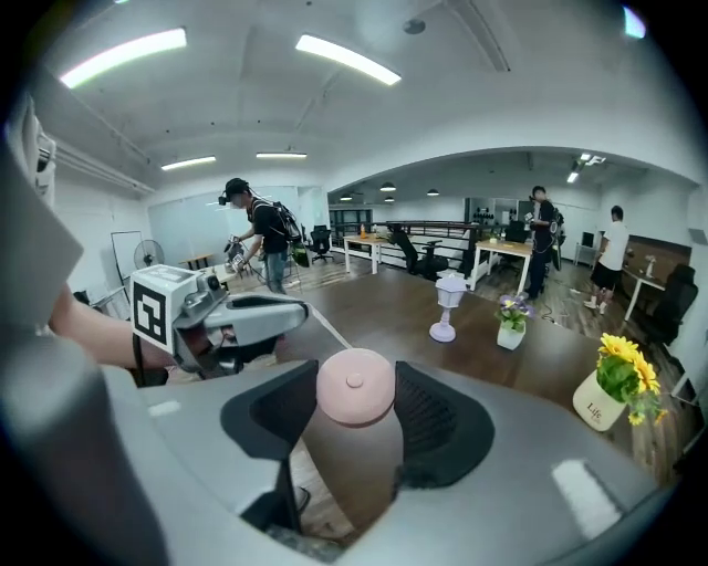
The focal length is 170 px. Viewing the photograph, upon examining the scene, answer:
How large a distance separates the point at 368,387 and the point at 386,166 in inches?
156.56

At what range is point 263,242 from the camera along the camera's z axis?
1494mm

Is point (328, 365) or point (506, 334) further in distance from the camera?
point (506, 334)

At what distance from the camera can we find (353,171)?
3990mm

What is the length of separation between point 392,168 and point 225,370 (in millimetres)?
3878

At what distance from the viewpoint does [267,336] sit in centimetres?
15.3

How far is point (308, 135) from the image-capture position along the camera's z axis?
10.906 feet

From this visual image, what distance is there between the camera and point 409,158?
103.32 inches

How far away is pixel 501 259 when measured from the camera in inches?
119.52

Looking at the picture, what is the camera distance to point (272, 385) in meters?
0.060

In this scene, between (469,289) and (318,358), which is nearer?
(318,358)

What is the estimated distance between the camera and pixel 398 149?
2712mm

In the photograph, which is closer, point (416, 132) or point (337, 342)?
point (337, 342)

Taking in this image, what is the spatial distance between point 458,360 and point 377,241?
2419 millimetres

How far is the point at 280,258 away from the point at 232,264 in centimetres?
47.0

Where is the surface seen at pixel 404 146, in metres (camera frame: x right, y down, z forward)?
(0.902, -2.544, 2.595)

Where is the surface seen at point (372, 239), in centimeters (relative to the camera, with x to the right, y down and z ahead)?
(27.3, -72.4, 287.5)
